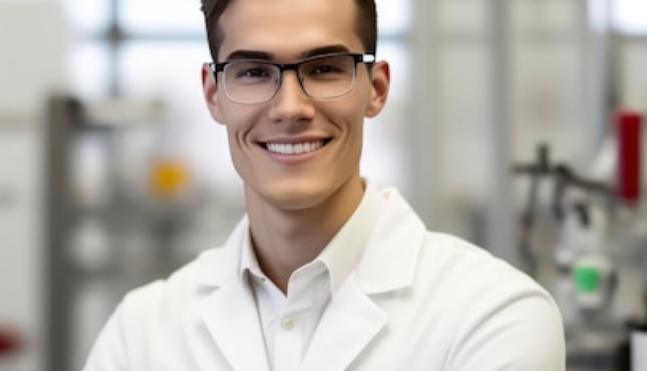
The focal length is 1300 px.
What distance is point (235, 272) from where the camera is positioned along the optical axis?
1474 millimetres

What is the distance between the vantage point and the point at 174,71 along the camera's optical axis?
394 centimetres

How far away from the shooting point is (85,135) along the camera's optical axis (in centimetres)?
363

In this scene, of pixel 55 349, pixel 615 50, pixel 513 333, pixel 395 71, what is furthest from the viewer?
pixel 395 71

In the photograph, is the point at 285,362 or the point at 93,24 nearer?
the point at 285,362

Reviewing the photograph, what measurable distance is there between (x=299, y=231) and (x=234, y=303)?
12 cm

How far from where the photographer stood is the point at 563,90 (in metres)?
2.34

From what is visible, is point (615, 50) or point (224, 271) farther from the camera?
point (615, 50)

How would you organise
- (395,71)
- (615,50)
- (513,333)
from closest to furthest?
(513,333), (615,50), (395,71)

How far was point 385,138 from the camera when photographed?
3.83m

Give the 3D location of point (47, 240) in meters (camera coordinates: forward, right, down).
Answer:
(3.36, -0.72, 0.14)

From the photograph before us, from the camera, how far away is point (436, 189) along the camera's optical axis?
8.87ft

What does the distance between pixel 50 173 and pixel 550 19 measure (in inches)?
58.3

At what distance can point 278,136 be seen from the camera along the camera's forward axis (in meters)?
1.31

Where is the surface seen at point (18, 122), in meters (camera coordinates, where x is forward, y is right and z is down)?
(3.90, -0.93, -0.19)

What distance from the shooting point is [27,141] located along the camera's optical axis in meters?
3.90

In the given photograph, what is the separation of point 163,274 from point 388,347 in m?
2.26

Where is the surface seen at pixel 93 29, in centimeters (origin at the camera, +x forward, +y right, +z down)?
(400, -71, -48)

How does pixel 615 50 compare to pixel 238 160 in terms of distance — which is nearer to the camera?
pixel 238 160

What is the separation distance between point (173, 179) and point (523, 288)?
8.13 ft

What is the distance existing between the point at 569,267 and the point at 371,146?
1831 mm

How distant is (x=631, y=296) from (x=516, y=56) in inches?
32.3

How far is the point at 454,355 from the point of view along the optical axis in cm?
131
